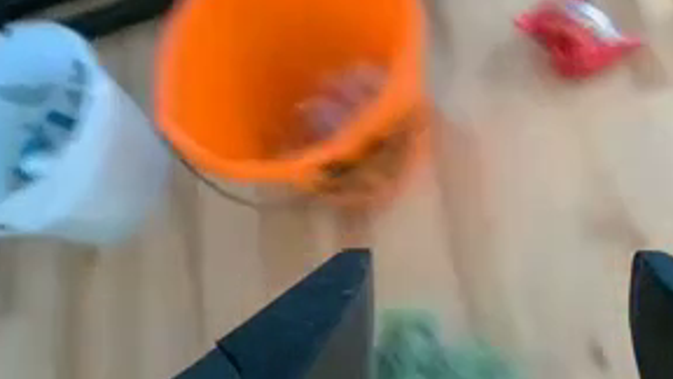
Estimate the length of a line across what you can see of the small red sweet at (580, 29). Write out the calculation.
Real span ≈ 4.7 cm
Opposite edges: (550, 57), (601, 12)
Span in the image = √((601 - 550)² + (57 - 12)²) = 68 px
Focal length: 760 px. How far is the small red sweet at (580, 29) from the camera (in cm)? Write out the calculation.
Depth = focal length × real span / span in the image = 760 × 4.7 / 68 = 52.5 cm
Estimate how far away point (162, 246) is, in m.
0.57
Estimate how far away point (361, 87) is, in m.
0.52
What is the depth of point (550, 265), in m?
0.48
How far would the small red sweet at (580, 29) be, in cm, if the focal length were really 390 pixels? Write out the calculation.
Depth = focal length × real span / span in the image = 390 × 4.7 / 68 = 27.0 cm
